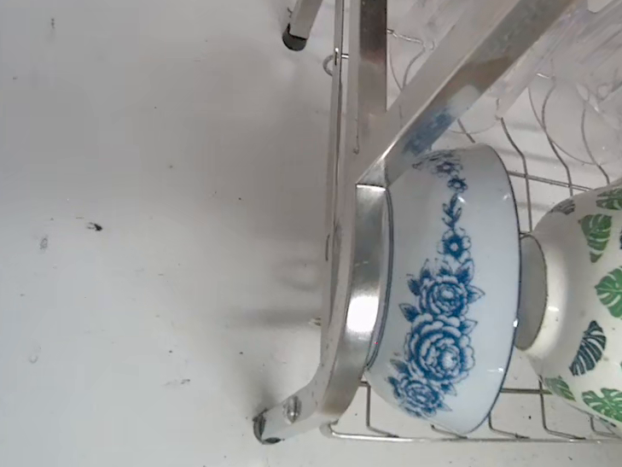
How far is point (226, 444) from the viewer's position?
0.989 ft

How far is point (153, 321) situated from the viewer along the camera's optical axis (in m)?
0.309

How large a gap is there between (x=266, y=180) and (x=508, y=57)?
0.226 m

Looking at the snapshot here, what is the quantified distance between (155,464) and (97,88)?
0.190 meters

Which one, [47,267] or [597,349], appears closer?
[597,349]

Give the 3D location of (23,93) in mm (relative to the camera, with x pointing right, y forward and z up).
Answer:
(-150, 325, 71)

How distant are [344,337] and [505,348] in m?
0.058

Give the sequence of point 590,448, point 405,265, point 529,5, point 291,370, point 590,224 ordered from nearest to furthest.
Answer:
point 529,5 → point 405,265 → point 590,224 → point 291,370 → point 590,448

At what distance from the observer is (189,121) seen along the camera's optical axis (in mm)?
347

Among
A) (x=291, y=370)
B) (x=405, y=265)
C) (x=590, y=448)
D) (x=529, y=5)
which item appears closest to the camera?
(x=529, y=5)

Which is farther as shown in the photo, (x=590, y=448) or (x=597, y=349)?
(x=590, y=448)

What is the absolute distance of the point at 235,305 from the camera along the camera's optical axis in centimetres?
32.3

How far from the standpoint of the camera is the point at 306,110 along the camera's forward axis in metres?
0.371

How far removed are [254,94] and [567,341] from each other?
0.761ft

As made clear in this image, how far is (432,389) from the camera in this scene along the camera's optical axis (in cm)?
20.7

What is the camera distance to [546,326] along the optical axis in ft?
0.747

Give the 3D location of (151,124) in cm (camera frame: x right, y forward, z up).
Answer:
(-8.8, 34.0, 5.9)

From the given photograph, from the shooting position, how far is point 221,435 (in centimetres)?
30.2

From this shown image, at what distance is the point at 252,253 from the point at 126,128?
0.096 m

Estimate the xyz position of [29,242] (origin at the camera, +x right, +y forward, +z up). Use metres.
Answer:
(-0.136, 0.305, -0.003)

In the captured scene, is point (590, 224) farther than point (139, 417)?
No

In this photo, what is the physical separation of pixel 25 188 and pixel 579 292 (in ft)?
0.885

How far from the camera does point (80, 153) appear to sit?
0.324 meters
